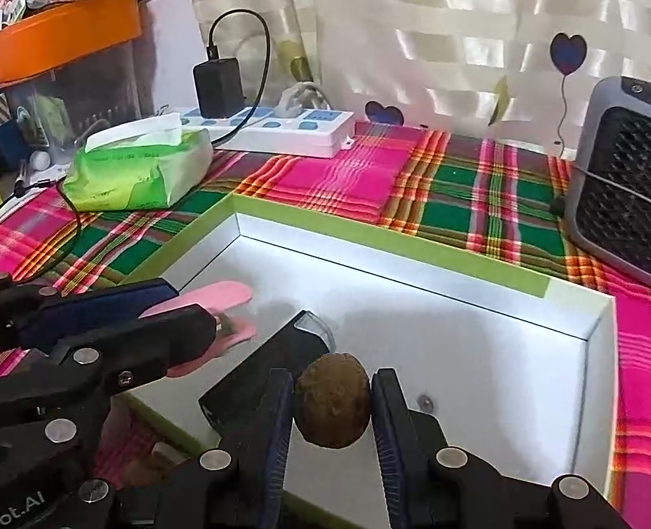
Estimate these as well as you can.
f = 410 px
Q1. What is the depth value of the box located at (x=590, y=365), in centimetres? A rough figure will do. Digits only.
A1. 17

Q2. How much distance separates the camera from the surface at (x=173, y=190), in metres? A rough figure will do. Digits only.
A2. 0.31

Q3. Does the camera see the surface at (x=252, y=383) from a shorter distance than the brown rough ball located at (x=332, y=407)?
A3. No.

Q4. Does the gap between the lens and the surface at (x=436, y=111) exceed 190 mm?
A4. Yes.

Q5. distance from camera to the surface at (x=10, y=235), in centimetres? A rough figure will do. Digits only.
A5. 33

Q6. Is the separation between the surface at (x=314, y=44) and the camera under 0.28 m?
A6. No.

